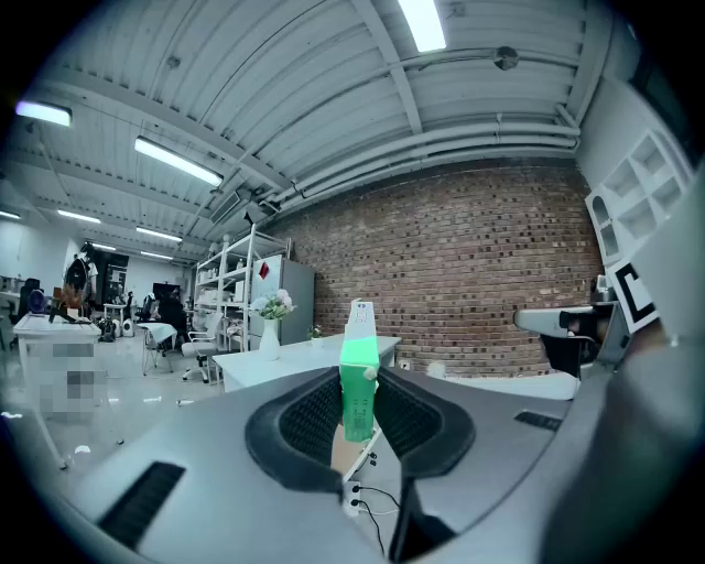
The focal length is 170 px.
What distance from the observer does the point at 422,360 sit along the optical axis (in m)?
1.423

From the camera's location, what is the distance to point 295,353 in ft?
3.007

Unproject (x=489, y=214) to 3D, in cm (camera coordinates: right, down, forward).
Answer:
(127.3, -64.5, 124.8)

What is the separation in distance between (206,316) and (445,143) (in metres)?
4.156

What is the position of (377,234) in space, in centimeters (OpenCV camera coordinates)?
(25.2, -53.5, 177.8)

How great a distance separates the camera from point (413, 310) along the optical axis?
4.985 ft

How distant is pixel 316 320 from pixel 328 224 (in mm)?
1262

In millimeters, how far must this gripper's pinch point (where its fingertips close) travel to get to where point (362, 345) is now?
12

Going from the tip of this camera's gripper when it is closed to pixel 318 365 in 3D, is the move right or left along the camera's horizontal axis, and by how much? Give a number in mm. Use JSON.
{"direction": "left", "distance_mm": 178}

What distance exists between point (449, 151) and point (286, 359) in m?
2.264

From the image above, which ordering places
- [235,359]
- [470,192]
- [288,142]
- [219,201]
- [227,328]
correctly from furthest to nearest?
[219,201] > [227,328] > [288,142] > [470,192] > [235,359]

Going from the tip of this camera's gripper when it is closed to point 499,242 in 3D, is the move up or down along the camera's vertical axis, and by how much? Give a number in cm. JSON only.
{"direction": "up", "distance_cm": 41.1}

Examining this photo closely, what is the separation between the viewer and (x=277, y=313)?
800 millimetres

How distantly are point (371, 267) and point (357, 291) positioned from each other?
12.16 inches

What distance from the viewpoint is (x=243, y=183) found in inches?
86.24

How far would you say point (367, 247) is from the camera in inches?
71.69

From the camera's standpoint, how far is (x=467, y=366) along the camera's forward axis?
48.30 inches

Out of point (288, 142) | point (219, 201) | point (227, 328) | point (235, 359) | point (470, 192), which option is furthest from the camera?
point (219, 201)

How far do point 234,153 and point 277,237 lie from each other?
1438mm

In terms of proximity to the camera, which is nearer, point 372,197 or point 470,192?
point 470,192

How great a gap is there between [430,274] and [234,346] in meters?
2.596

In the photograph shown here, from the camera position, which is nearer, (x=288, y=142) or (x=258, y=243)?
(x=288, y=142)

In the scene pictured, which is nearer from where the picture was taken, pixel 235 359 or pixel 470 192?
pixel 235 359

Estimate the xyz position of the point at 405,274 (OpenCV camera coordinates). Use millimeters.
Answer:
(506, -77, 1592)

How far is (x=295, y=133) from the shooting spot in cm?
148.6

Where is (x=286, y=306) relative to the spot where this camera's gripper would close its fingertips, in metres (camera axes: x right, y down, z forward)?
(-0.358, 0.073, 0.715)

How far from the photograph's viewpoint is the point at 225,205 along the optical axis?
7.601 ft
